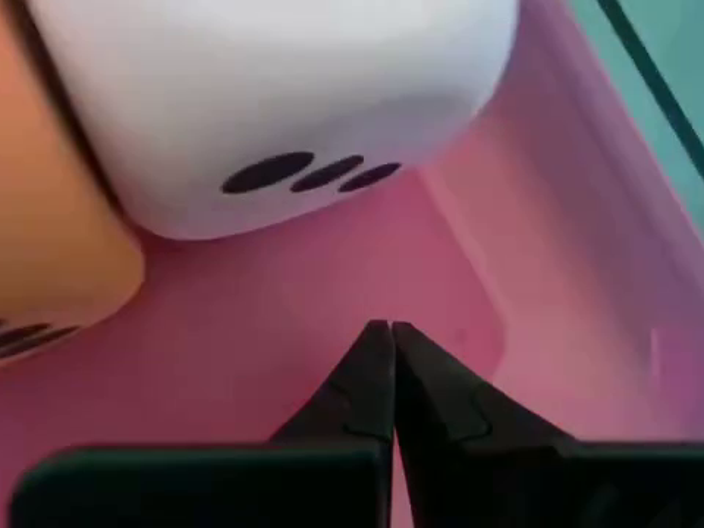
**Question:** I want to know how far the point at (409, 367) is from the camera. Reply in plain English.
**Answer:** It's about 8.3 cm away.

**Question:** What's the depth to the point at (192, 348)? Reply in plain English.
**Answer:** The camera is 12.6 cm from the point at (192, 348).

**Question:** Guess how far the pale pink die near (280, 88) is from the lens. Reply in plain English.
**Answer:** Roughly 6.8 cm.

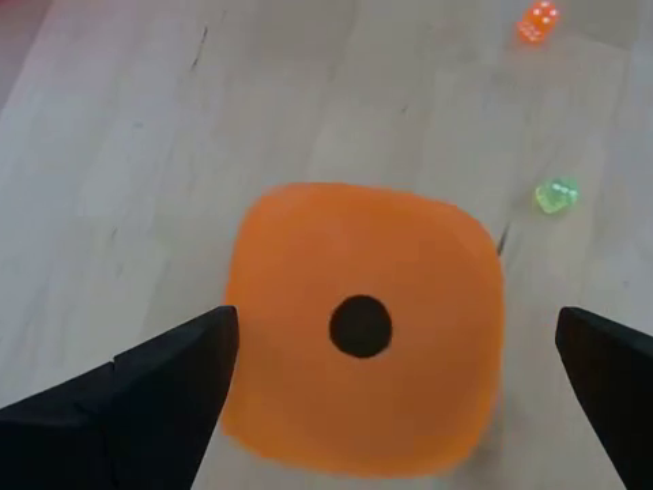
**Question:** I want to know how far the small yellow-green die near (557, 195) is from the camera. Reply in plain English.
**Answer:** It's about 21.3 cm away.

**Question:** What's the depth to the point at (64, 127)? Reply in plain English.
**Answer:** The camera is 20.6 cm from the point at (64, 127).

**Question:** Guess how far the point at (41, 166) is from the lens. Reply in plain English.
**Answer:** Roughly 20.2 cm.

